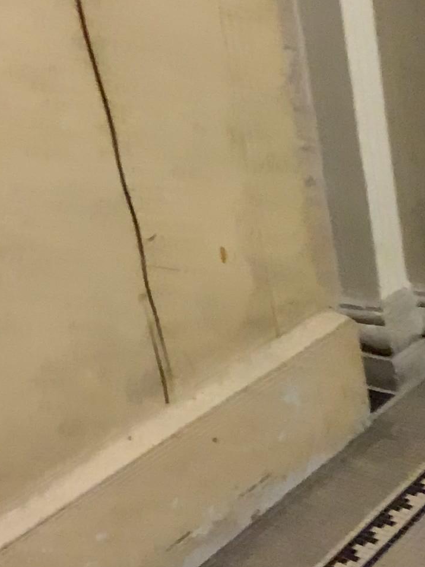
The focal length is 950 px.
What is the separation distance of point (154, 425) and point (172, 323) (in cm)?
25

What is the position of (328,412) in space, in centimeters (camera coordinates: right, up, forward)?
(33, -37, 272)

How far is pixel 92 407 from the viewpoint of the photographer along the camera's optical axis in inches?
85.7

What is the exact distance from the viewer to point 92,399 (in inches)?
85.5

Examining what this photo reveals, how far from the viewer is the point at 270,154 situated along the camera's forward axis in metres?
2.51

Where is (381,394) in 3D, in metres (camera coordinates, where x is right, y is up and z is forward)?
(0.54, -0.35, 3.01)

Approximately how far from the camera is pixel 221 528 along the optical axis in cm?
244

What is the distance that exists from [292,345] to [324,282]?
0.27 m

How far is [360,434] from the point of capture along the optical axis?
2.83 m

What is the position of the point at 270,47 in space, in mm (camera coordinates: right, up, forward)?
(153, 621, 2456)

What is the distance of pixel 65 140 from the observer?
2.04 metres

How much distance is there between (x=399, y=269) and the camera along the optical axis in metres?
3.13

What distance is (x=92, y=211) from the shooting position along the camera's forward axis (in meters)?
2.11

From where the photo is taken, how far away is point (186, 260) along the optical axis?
234cm
